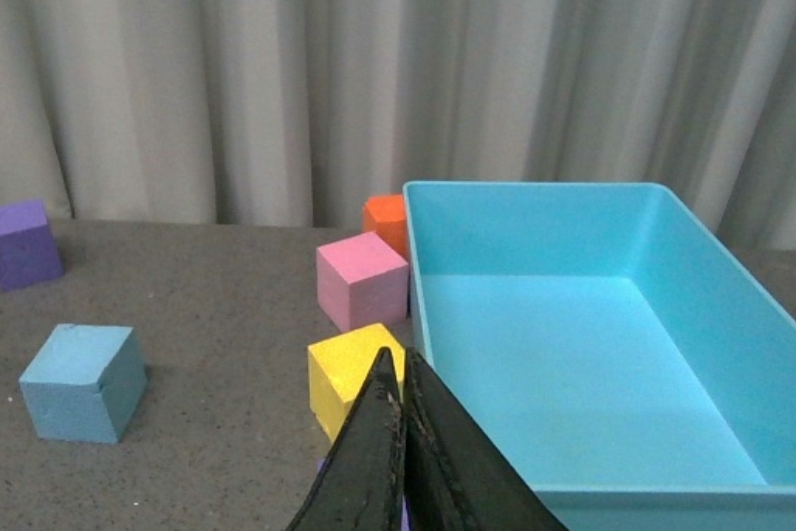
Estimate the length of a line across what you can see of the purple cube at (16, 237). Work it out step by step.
Real size ≈ 8.2 cm
Opposite edges: (7, 205), (30, 283)
Apparent size = √((30 - 7)² + (283 - 205)²) = 81 px
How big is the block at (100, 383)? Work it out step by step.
Real size ≈ 9.0 cm
Opposite edges: (20, 380), (144, 386)
Apparent size = √((144 - 20)² + (386 - 380)²) = 124 px
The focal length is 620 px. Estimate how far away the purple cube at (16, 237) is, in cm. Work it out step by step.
Distance = focal length · real size / apparent size = 620 · 8.2 / 81 = 62.8 cm
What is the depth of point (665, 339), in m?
0.528
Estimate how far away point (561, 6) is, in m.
0.586
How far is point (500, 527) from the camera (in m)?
0.064
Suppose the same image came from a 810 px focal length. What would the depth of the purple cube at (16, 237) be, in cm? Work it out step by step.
Distance = focal length · real size / apparent size = 810 · 8.2 / 81 = 82.0 cm
